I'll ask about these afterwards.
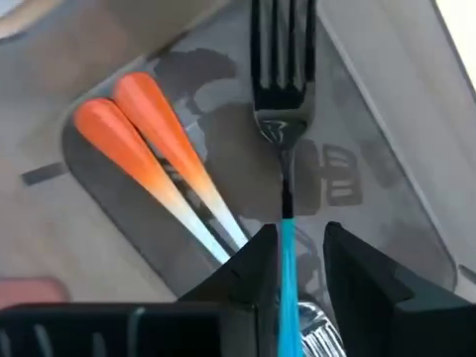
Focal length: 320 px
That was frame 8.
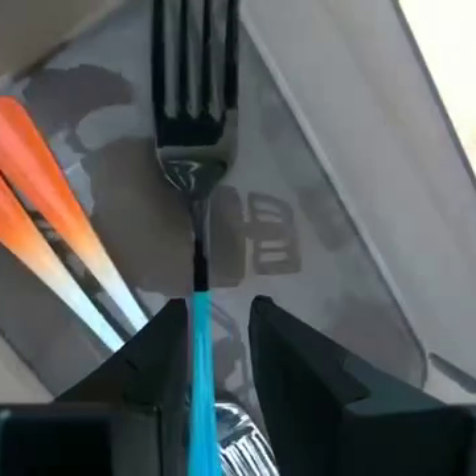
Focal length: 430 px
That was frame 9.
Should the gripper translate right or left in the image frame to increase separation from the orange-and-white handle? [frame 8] right
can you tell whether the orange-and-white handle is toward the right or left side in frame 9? left
